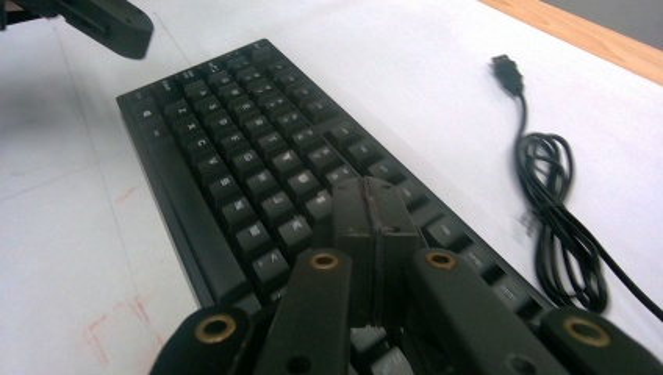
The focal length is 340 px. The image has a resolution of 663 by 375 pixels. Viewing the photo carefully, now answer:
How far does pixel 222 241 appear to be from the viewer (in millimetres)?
169

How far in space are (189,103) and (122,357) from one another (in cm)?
16.0

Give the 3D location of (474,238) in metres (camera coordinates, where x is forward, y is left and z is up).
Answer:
(0.163, -0.069, -0.025)

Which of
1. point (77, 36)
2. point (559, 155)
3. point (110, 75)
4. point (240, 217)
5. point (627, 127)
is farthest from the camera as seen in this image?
point (77, 36)

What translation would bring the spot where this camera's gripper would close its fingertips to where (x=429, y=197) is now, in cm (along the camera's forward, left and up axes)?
(6.7, -4.3, 0.1)

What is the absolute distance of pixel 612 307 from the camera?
0.164m

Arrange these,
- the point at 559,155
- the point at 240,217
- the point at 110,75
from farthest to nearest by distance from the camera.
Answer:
the point at 110,75 > the point at 559,155 > the point at 240,217

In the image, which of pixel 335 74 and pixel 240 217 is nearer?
pixel 240 217

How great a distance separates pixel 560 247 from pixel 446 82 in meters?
0.153

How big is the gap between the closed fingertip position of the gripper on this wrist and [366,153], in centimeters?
8.9

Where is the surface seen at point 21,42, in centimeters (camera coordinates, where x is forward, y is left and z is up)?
(32.1, 29.4, 13.7)

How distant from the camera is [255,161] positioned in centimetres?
19.8

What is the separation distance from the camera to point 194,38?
320 mm

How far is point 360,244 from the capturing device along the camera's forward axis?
0.077m

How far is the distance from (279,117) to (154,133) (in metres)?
0.081

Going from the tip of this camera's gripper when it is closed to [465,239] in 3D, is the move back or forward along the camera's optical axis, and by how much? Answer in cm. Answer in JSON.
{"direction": "forward", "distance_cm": 4.9}

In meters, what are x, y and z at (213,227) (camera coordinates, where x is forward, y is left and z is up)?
(0.174, 0.060, -0.021)

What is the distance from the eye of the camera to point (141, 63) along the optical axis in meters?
0.297

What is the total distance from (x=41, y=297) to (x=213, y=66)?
0.181 m

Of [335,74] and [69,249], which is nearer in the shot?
[69,249]

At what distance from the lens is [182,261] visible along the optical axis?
18.3cm

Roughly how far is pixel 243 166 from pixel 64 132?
156 mm

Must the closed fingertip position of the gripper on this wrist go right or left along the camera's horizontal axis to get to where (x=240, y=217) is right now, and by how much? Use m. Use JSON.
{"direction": "left", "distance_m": 0.056}

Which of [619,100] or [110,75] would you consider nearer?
[619,100]

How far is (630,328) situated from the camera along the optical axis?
157 mm

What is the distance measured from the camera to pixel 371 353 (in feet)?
0.441

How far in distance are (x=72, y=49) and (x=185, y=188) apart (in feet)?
0.779
